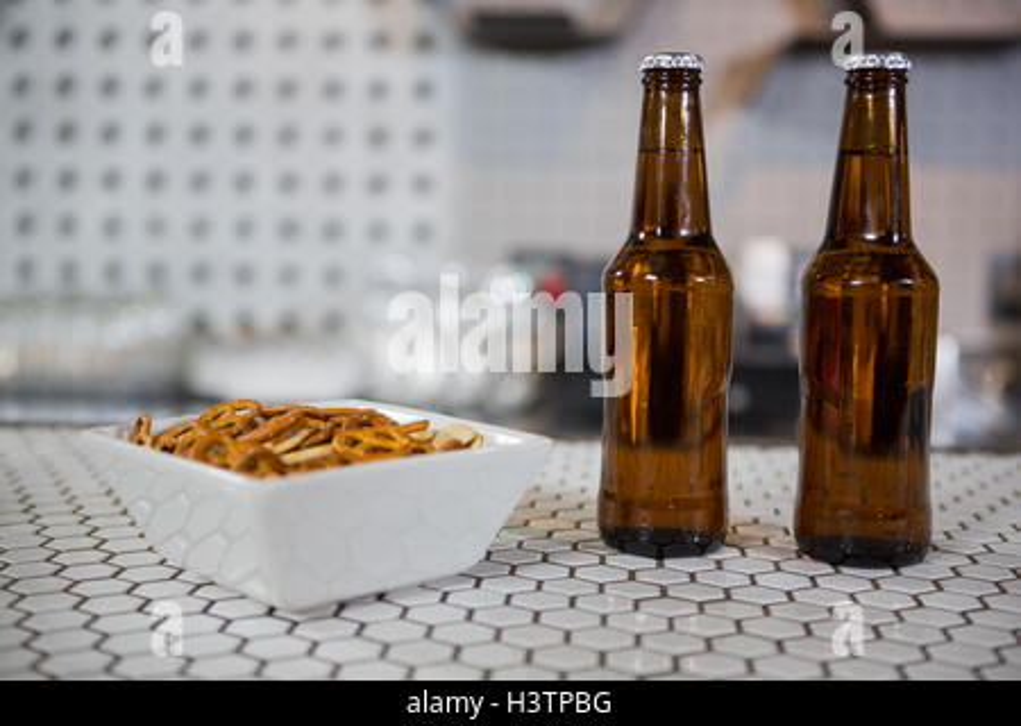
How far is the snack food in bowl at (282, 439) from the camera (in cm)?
53.0
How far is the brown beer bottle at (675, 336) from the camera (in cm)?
57.4
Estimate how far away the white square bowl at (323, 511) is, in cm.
48.4
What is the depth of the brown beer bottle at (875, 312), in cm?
55.3
